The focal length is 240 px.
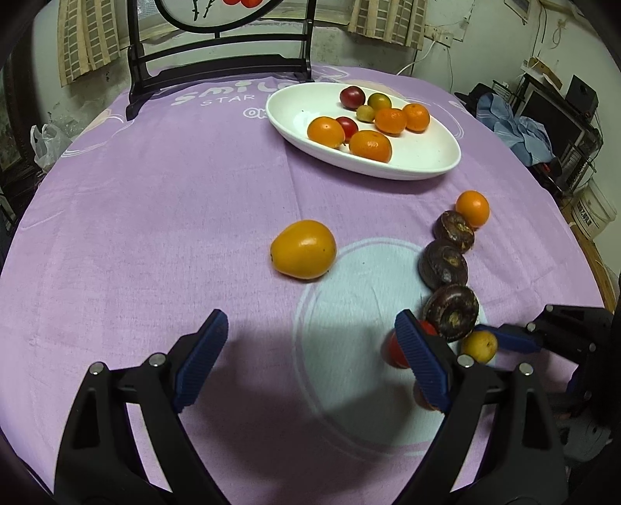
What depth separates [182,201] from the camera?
0.187m

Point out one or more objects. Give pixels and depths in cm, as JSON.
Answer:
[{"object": "white oval plate", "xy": [427, 155], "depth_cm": 27.0}, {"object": "yellow-orange fruit", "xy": [302, 249], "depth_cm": 14.2}, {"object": "dark wooden stand", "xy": [217, 66], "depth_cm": 33.8}]

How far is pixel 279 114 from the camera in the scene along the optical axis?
26.3 cm

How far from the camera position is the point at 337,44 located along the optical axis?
778 mm

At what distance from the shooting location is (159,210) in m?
0.178

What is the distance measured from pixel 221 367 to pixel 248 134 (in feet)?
0.802

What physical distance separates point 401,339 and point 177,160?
261 mm

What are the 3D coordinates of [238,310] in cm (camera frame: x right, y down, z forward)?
(-4.5, 4.0, 14.3)

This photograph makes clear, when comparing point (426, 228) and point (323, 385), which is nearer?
point (323, 385)

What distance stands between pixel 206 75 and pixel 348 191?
391mm

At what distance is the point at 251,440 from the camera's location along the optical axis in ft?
0.321

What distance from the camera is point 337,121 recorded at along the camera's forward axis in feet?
0.783

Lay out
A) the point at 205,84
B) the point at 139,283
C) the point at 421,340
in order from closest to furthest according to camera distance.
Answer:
the point at 421,340 → the point at 139,283 → the point at 205,84

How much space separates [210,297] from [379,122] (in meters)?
0.285

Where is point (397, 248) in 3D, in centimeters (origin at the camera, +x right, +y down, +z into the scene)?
(7.1, 0.2, 18.5)

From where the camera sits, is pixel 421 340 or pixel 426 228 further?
pixel 426 228

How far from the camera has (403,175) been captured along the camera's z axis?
201mm

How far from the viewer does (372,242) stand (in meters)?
0.186
